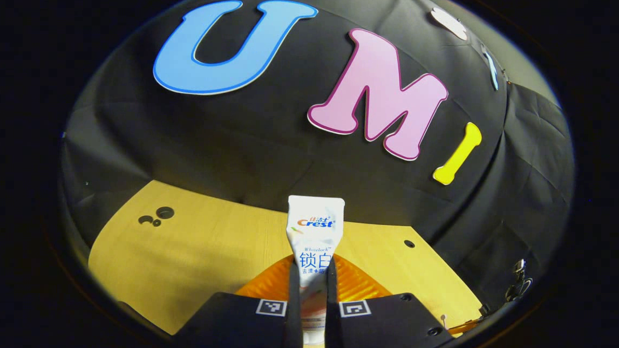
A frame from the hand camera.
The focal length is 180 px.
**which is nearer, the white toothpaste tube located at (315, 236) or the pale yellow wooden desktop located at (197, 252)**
white toothpaste tube

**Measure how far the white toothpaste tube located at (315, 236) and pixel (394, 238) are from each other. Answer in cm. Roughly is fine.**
57

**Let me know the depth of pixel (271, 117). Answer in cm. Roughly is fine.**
34

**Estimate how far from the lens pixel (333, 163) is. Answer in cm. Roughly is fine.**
42

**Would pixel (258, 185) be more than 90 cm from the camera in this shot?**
nope

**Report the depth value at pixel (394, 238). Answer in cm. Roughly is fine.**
55

